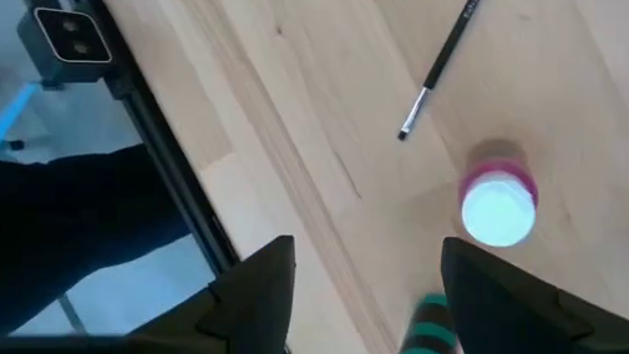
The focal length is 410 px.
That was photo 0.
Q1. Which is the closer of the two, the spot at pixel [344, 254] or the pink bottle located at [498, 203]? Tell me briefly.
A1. Going with the pink bottle located at [498, 203].

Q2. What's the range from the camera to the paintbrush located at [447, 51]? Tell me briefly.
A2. 9.3 inches or so.

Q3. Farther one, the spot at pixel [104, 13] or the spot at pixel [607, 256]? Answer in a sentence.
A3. The spot at pixel [104, 13] lies farther out.

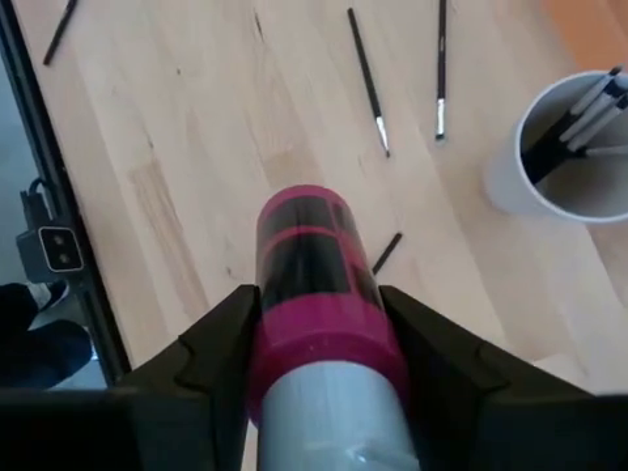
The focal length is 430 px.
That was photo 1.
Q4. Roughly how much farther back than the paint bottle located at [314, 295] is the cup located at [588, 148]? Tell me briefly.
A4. Estimated 8.2 inches.

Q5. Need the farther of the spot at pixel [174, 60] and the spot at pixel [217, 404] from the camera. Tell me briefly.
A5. The spot at pixel [174, 60].

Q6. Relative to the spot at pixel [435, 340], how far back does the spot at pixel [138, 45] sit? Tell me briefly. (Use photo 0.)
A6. Roughly 4.1 inches farther from the camera.

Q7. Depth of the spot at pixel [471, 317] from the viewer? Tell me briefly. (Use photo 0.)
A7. 3.4 inches.

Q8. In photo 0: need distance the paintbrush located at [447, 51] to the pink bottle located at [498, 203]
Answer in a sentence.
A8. I get 4.7 inches.

